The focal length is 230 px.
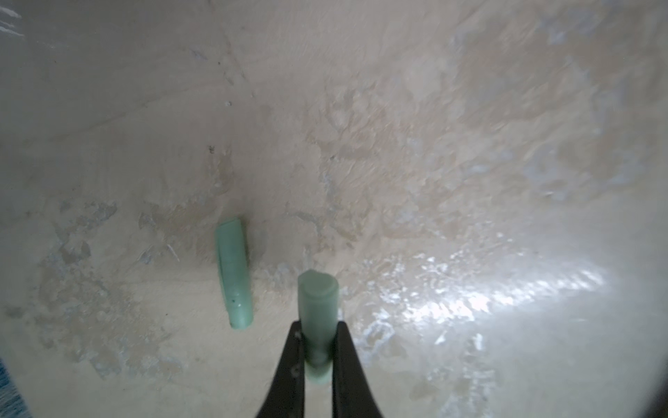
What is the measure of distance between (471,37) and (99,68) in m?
0.189

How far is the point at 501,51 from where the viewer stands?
0.326ft

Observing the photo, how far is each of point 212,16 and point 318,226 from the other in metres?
0.111

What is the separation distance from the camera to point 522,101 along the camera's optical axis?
10.1 centimetres

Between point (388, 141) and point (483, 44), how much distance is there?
0.174 ft

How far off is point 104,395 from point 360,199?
231 mm

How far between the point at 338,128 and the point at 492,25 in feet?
0.246

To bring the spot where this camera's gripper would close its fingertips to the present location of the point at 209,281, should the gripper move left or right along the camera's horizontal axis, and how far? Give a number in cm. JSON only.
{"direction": "left", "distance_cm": 6.6}

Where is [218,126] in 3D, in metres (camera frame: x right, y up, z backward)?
(-0.054, 0.037, -0.124)

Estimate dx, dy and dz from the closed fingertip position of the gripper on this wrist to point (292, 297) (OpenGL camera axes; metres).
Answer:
(-0.016, 0.000, -0.040)

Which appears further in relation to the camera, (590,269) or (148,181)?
(148,181)

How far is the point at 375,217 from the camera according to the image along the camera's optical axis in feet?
0.392

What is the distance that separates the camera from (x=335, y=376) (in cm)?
7.4

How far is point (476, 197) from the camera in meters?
0.111

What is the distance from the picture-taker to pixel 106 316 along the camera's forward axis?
15.9cm

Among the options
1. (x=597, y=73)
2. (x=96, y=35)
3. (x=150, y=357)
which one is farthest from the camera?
(x=150, y=357)

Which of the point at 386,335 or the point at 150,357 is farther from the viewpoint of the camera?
the point at 150,357

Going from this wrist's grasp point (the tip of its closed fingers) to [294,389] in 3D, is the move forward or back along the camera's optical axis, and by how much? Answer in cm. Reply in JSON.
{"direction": "back", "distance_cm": 3.3}

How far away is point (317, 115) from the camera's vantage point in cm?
11.5

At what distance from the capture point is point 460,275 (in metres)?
0.118

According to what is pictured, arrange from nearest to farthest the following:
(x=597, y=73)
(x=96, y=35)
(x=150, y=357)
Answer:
1. (x=597, y=73)
2. (x=96, y=35)
3. (x=150, y=357)

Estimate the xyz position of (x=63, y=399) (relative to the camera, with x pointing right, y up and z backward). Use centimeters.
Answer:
(-19.7, -14.3, -18.0)

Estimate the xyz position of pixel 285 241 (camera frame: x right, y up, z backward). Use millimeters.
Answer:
(-20, -20, -129)

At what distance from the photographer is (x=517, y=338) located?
119 mm

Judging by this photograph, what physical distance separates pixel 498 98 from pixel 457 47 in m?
0.028

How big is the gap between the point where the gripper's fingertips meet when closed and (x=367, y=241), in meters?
0.049
